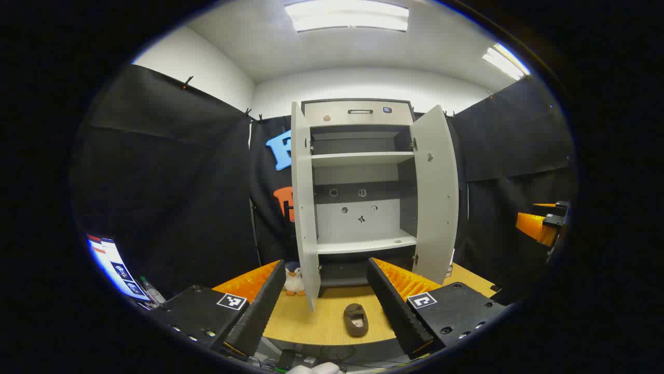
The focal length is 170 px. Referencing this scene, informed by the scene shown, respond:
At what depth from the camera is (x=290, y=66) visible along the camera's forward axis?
1.595 meters

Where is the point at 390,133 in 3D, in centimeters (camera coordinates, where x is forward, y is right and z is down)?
(85.7, 34.0, -35.2)

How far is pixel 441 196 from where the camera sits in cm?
49.3

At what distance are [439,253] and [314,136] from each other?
874 mm

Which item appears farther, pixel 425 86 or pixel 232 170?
pixel 425 86

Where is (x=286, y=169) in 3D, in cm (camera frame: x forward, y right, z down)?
(129.1, -35.9, -17.4)

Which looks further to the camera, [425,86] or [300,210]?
[425,86]

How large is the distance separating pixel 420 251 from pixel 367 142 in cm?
76.5

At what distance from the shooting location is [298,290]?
2.343 feet

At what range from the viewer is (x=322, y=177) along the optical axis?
976 millimetres

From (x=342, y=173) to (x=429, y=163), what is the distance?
52.1 cm

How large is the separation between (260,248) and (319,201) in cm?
77.7

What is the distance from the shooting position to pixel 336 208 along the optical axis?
96.8 centimetres

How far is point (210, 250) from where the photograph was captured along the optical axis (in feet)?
2.526

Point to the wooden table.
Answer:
(311, 324)

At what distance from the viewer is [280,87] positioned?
1.710 m

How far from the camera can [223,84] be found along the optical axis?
113.6cm

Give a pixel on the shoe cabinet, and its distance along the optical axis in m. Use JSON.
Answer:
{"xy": [363, 197], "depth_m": 0.971}

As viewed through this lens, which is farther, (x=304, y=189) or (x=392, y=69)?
(x=392, y=69)
